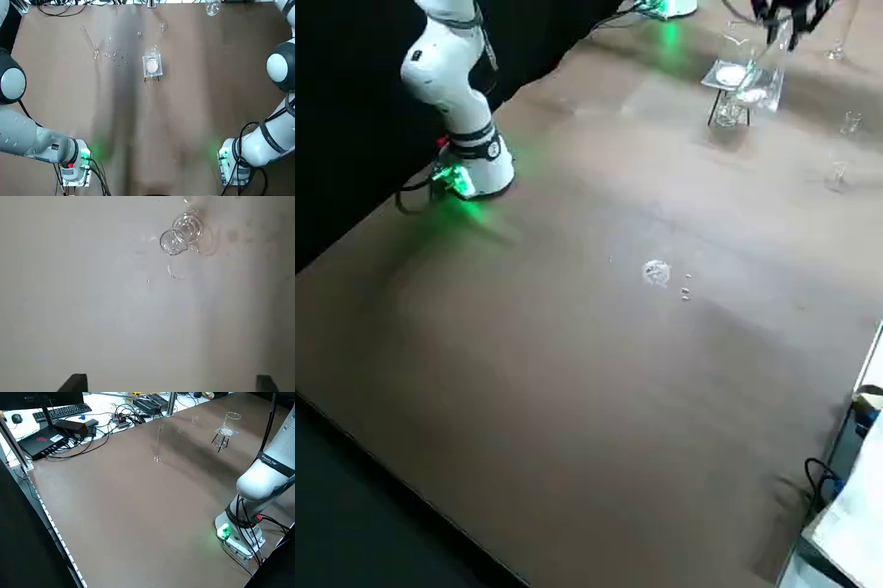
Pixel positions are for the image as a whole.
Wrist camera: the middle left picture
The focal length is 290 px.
Gripper aimed at the cylinder at (182,233), within 51 mm? True or false?
False.
Would moving the gripper 200 mm in its pointing direction leave it still before the cylinder at (182,233)? True or false?
True.
